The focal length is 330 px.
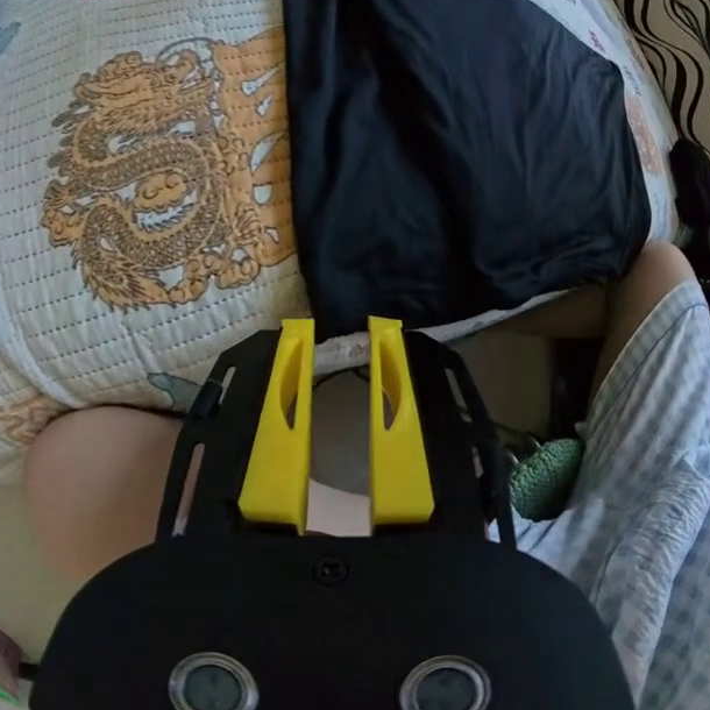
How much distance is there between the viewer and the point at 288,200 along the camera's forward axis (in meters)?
0.178

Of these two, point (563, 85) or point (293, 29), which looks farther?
point (563, 85)

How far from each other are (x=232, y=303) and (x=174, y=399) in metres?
0.077

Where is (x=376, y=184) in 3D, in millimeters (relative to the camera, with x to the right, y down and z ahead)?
(15, -108, 190)

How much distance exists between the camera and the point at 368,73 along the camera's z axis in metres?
0.179

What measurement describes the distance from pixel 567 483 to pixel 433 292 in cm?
32.8

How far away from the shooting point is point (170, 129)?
146 mm

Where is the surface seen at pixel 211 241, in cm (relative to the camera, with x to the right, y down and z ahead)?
(-8.1, -6.2, 16.4)

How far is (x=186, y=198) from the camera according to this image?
0.156 metres

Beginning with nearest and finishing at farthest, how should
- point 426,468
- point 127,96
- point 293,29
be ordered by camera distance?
1. point 426,468
2. point 127,96
3. point 293,29

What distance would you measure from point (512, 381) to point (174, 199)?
43.87 inches

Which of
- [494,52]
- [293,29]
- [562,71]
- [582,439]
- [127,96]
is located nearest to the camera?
[127,96]

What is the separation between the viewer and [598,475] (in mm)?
328

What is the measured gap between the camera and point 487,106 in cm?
20.8

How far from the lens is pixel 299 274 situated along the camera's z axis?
18.5 cm

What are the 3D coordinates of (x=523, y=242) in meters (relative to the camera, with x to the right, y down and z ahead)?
(0.149, -0.094, 0.253)

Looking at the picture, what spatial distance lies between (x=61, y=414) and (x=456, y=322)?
305mm

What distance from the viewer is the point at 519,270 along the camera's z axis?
26.1 cm

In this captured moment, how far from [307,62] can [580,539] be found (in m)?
0.496

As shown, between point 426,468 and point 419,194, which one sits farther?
point 419,194

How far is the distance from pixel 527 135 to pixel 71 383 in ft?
1.331

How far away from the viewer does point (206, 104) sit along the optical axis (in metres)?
0.152

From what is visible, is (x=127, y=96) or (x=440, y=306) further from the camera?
(x=440, y=306)
